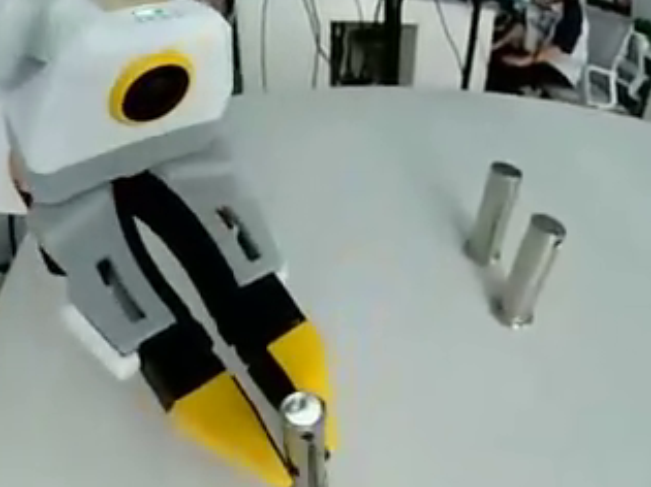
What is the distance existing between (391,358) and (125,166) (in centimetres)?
15.0

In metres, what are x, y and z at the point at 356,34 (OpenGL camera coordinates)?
(0.191, 1.215, -2.303)

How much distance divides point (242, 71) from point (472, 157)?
186.1 cm

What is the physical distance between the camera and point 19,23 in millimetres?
94

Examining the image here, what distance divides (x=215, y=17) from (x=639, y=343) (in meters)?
0.283

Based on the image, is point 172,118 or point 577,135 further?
point 577,135

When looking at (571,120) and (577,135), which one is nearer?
(577,135)

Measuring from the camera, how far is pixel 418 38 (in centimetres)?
191.9

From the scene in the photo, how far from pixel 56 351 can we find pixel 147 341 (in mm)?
125

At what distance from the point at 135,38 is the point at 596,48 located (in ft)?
8.929

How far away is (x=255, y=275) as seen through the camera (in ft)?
0.513

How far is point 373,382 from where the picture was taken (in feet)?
0.649

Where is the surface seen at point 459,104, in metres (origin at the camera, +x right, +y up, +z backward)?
(0.170, 0.184, -0.524)

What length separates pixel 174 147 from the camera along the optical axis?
151mm

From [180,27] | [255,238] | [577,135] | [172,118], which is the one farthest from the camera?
[577,135]

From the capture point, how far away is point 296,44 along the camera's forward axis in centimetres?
187.5

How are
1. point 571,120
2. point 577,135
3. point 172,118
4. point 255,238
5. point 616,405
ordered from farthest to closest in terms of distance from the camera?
point 571,120, point 577,135, point 616,405, point 255,238, point 172,118

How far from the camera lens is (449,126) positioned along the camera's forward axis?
1.494 ft

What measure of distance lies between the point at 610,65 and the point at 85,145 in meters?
2.725

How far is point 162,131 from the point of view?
13.7 cm

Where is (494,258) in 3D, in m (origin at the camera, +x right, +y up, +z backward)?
(0.111, -0.006, -0.274)

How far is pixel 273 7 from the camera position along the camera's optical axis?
177.5 centimetres

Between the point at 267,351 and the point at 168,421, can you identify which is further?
the point at 168,421
